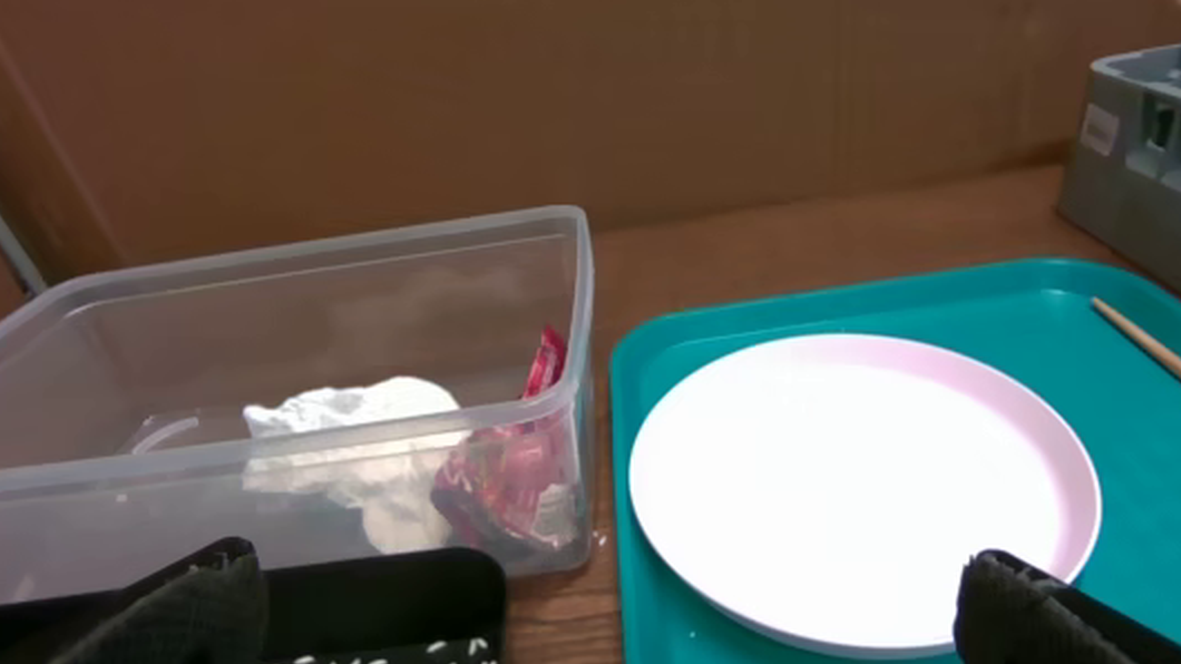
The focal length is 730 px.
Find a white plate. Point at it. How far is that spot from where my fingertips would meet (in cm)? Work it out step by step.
Where the fingertips would meet: at (608, 579), depth ≈ 9.5 cm
White plate: at (852, 457), depth ≈ 33.0 cm
Forward = object depth - fingertip depth = 33.0 - 9.5 = 23.5 cm
Right of the fingertips ≈ 10.9 cm
Down from the fingertips ≈ 2.8 cm
Straight-line distance = √(forward² + right² + down²) = √(23.5² + 10.9² + 2.8²) = 26.1 cm
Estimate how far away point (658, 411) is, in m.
0.35
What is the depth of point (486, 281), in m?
0.41
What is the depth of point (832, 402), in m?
0.36
